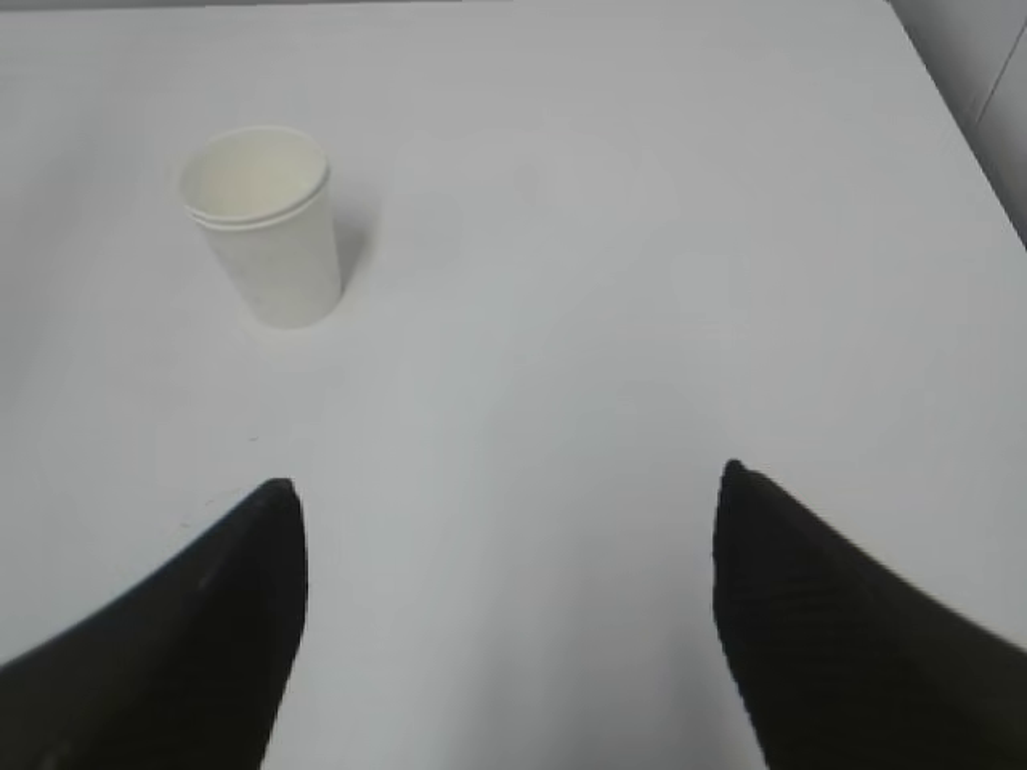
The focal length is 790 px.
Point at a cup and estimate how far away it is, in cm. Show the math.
Location: (254, 185)
Opposite edges: (225, 133), (333, 305)
Apparent span = √((333 − 225)² + (305 − 133)²) = 203 px
Actual span ≈ 10.5 cm
Distance = focal length × actual span / apparent span = 790 × 10.5 / 203 = 40.9 cm
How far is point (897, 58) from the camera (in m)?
0.605
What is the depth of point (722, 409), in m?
0.405
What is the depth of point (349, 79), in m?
0.600
